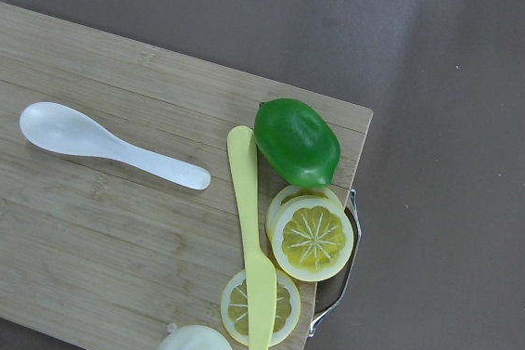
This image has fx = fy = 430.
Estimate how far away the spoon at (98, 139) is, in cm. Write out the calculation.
True size ≈ 13.8 cm
Endpoints: (19, 118), (196, 165)
Size in the image = √((196 - 19)² + (165 - 118)²) = 183 px
Depth = focal length · true size / size in the image = 430 · 13.8 / 183 = 32.4 cm
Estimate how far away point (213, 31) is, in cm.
36.2
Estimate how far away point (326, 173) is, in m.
0.293
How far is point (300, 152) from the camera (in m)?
0.289
